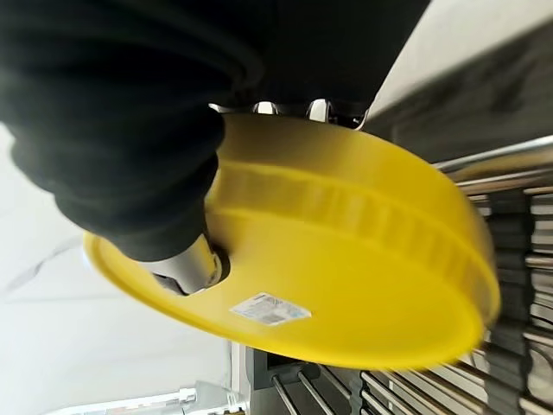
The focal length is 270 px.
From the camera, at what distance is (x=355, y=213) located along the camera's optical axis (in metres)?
0.090

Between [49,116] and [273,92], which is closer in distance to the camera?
[49,116]

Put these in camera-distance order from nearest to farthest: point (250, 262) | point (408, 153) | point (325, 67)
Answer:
point (325, 67) < point (408, 153) < point (250, 262)

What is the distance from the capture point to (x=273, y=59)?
0.073 m

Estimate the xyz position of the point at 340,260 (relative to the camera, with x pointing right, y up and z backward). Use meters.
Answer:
(0.030, -0.016, -0.107)

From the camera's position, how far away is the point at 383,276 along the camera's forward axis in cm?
10.8

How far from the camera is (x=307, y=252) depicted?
0.108m

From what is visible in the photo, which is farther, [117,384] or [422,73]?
[117,384]

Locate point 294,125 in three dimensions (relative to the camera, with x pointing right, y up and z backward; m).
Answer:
(0.011, 0.034, -0.097)

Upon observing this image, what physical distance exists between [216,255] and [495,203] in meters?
0.136

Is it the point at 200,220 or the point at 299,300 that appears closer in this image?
the point at 200,220

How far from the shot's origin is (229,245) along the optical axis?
119 mm

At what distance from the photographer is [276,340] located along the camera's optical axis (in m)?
0.214

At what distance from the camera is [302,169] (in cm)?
9.1

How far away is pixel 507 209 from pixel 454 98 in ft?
0.214

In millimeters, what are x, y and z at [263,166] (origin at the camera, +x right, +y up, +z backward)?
(0, 19, -91)

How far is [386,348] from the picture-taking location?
16.0cm

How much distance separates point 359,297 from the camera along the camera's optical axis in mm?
131

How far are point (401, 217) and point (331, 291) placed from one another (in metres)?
0.056

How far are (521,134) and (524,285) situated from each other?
6.9cm

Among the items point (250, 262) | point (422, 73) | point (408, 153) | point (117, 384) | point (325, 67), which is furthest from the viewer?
point (117, 384)

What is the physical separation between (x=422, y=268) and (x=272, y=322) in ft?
0.397

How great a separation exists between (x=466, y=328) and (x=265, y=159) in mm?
109
